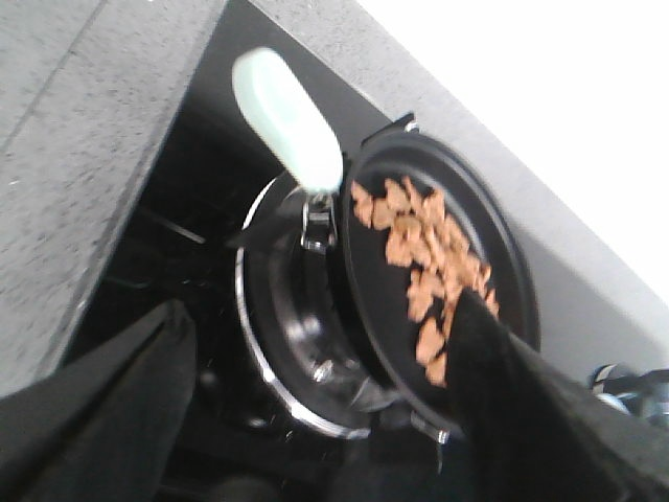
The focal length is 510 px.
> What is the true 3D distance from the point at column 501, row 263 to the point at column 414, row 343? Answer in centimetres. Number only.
10.1
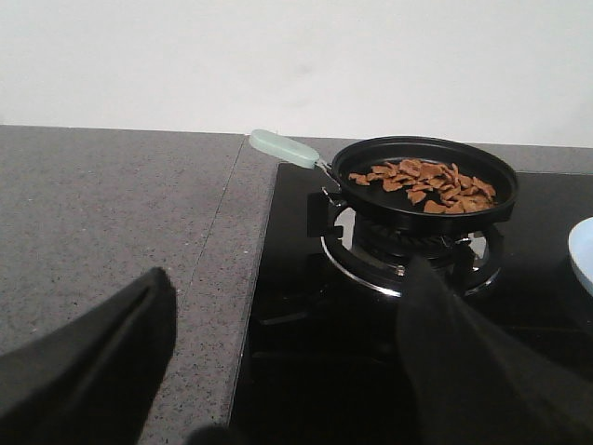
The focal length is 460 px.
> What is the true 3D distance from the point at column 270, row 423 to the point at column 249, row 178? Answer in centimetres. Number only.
33.9
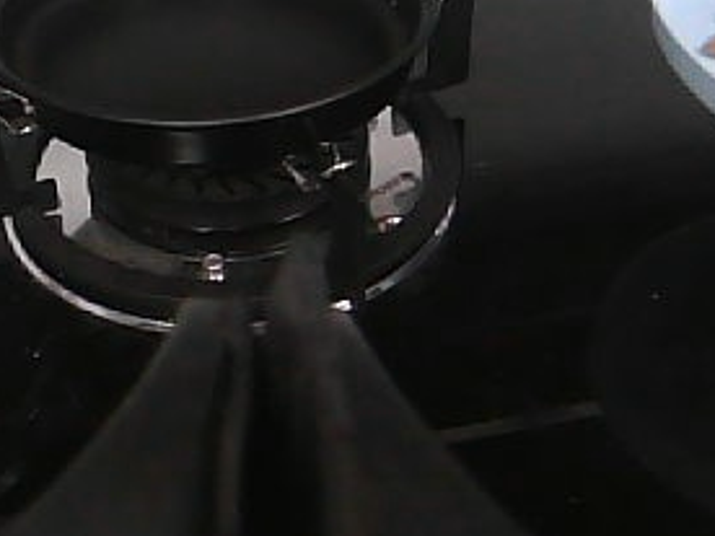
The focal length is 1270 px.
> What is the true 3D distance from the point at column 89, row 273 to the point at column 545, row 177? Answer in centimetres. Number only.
18.3
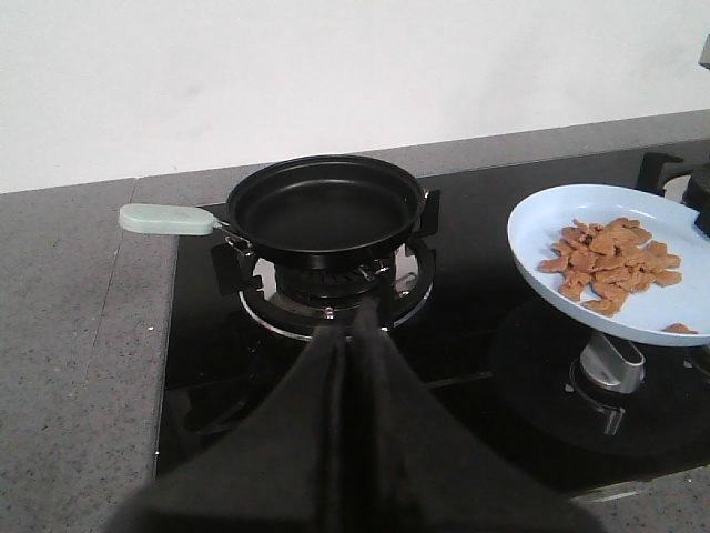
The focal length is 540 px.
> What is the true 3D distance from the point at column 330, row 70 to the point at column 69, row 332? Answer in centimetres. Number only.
41.2
